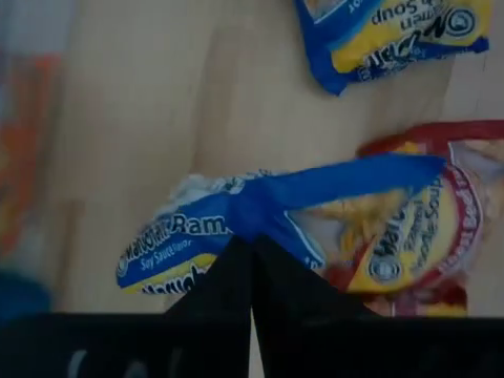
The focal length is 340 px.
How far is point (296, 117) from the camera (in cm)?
24.9
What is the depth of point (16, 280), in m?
0.230
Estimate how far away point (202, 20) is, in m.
0.232
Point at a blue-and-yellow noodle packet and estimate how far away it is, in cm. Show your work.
Location: (369, 36)
Edges: (306, 47), (487, 47)
Span in the image = 487 − 306 = 181 px
Actual span ≈ 12.1 cm
Depth = focal length × actual span / span in the image = 340 × 12.1 / 181 = 22.7 cm
